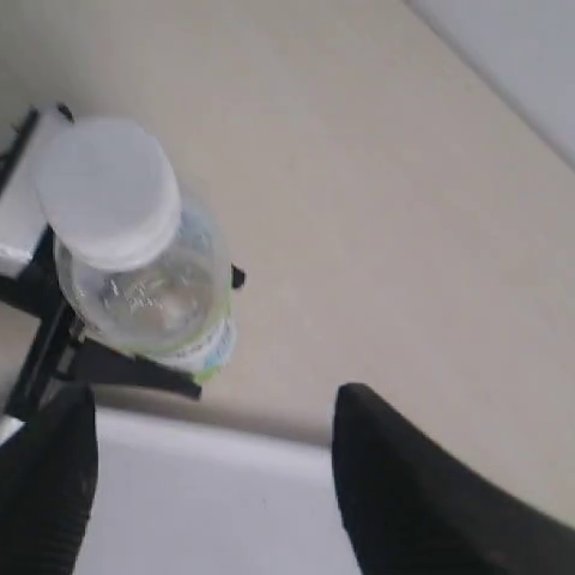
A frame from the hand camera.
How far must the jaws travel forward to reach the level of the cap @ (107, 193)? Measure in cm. 5.9 centimeters
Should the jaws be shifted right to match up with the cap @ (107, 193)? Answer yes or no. no
